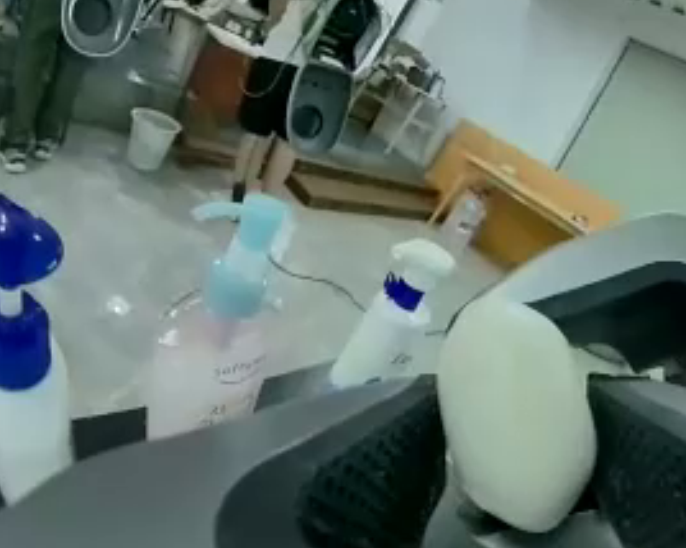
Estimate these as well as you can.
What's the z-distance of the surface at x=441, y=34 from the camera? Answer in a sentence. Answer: Relative to the camera, the surface at x=441, y=34 sits at a depth of 398.6 cm.
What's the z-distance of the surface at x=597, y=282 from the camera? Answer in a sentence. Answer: Relative to the camera, the surface at x=597, y=282 sits at a depth of 11.0 cm.
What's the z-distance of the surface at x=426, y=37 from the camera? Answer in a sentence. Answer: Relative to the camera, the surface at x=426, y=37 sits at a depth of 415.1 cm.
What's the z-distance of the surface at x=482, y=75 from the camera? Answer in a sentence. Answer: Relative to the camera, the surface at x=482, y=75 sits at a depth of 364.6 cm.
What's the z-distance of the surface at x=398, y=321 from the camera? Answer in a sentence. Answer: Relative to the camera, the surface at x=398, y=321 sits at a depth of 29.5 cm.
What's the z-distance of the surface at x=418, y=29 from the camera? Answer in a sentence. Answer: Relative to the camera, the surface at x=418, y=29 sits at a depth of 462.6 cm.
